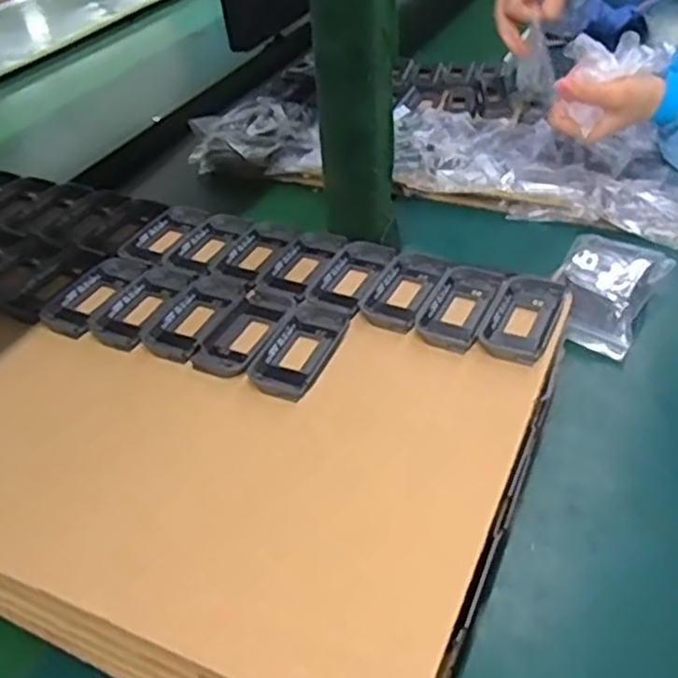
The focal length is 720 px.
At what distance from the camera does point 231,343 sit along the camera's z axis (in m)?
0.440

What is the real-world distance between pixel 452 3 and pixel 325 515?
2025 millimetres

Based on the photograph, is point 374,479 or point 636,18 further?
point 636,18

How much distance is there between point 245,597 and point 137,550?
5.9cm

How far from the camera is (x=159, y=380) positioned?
423 millimetres

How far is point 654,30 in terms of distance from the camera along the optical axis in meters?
1.077

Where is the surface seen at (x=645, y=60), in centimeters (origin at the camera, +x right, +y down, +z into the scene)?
(27.5, -25.0, 64.6)

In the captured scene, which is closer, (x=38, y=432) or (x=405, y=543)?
(x=405, y=543)

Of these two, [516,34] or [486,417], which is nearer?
[486,417]

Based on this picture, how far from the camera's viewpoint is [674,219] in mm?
616

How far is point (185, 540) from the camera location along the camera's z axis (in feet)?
1.117

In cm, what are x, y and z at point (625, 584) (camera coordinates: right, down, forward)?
(15.6, 13.4, 39.2)

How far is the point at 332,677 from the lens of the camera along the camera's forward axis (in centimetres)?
28.3

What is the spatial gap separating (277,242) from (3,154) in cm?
60.1

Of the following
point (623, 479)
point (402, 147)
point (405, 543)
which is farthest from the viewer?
point (402, 147)

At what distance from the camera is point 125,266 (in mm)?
507

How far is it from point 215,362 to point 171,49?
871 millimetres

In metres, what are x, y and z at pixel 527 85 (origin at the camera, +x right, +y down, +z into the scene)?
(0.201, -0.271, 0.769)

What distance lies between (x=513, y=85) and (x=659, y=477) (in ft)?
1.676

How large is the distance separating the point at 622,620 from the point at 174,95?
1.008 metres

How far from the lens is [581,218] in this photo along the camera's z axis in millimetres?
635

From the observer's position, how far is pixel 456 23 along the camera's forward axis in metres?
2.082

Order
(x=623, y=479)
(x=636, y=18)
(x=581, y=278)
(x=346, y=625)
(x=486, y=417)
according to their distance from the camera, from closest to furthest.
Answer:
(x=346, y=625) < (x=486, y=417) < (x=623, y=479) < (x=581, y=278) < (x=636, y=18)
